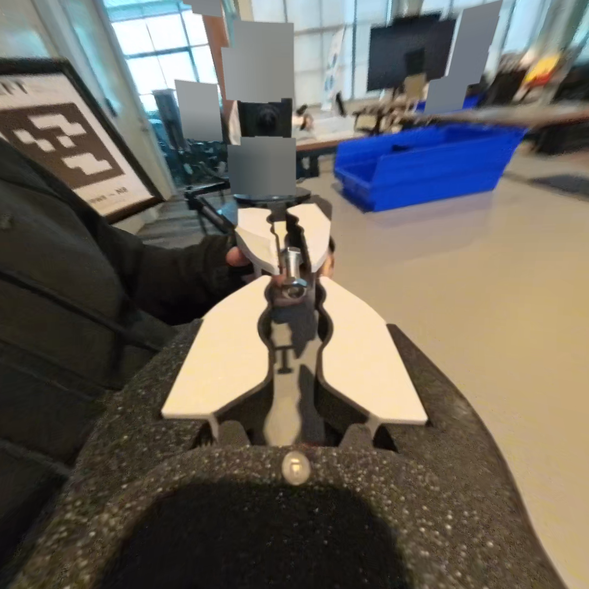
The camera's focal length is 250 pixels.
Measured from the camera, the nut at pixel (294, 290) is 13.9 cm away.
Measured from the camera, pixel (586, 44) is 404.3 cm away.
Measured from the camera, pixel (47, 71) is 48.6 cm away.
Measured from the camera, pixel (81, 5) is 246.4 cm away.
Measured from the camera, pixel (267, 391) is 7.4 cm away.
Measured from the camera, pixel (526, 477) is 14.9 cm away.
